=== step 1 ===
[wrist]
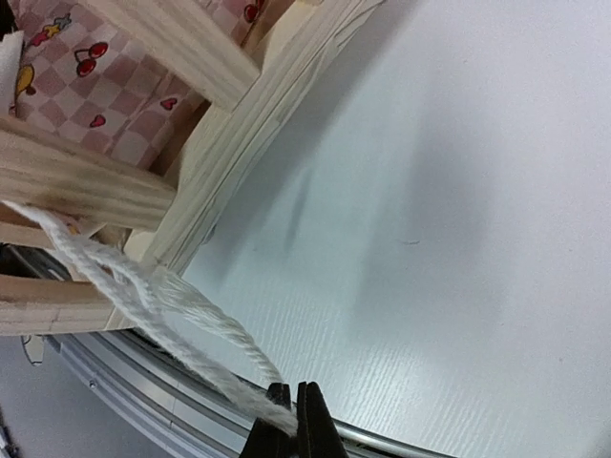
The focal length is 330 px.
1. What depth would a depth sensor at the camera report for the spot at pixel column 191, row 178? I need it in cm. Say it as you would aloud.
Fifteen centimetres
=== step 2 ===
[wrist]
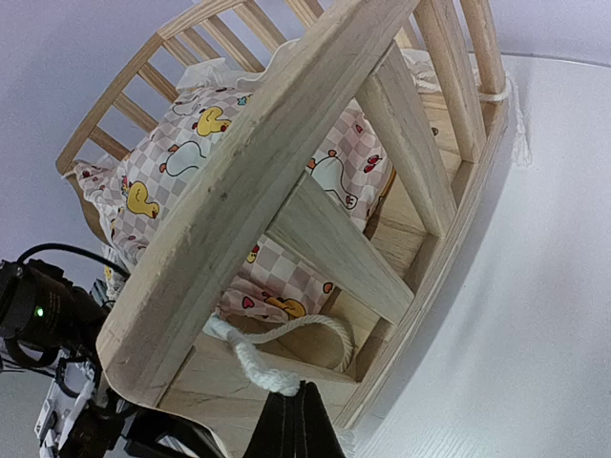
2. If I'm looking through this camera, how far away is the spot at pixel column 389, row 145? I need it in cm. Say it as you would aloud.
Fifteen centimetres
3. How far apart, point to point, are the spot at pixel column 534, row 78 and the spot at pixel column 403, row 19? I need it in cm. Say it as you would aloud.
Forty-one centimetres
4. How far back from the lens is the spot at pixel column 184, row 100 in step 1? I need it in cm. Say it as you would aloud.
Seventeen centimetres
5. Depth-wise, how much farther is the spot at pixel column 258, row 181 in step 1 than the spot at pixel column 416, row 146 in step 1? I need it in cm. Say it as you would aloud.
Four centimetres
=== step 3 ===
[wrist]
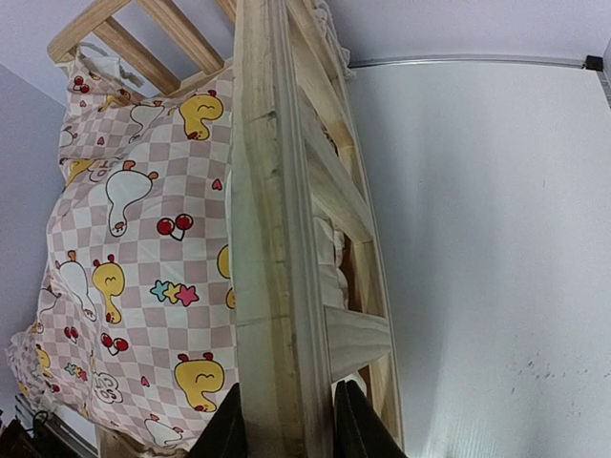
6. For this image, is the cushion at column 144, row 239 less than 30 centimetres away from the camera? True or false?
True
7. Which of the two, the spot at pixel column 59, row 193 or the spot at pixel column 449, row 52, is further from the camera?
The spot at pixel column 59, row 193
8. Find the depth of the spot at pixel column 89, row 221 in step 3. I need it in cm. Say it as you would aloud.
Twenty-two centimetres
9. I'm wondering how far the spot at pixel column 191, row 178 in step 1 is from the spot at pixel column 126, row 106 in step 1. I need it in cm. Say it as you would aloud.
Six centimetres
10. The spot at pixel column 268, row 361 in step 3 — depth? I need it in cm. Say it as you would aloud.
Eight centimetres
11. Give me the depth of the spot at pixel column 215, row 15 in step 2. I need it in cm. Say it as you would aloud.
Thirty-seven centimetres
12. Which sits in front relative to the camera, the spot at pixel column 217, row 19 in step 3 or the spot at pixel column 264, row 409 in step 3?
The spot at pixel column 264, row 409 in step 3
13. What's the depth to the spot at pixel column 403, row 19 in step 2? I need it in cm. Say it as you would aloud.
Twelve centimetres
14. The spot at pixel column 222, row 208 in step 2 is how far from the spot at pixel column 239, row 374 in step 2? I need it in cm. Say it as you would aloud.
Seven centimetres
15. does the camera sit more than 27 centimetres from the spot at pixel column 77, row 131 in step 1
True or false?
False
